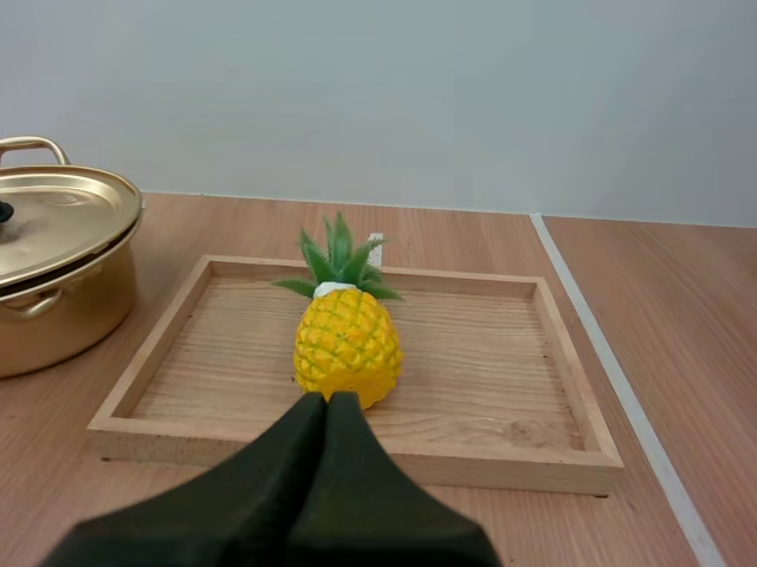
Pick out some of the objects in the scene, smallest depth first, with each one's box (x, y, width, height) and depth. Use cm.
yellow toy pineapple: [274, 213, 129, 196], 22.1 cm
gold metal pot: [0, 136, 142, 241], 24.5 cm
wooden tray: [89, 256, 533, 239], 27.3 cm
gold pot lid: [0, 136, 142, 152], 28.8 cm

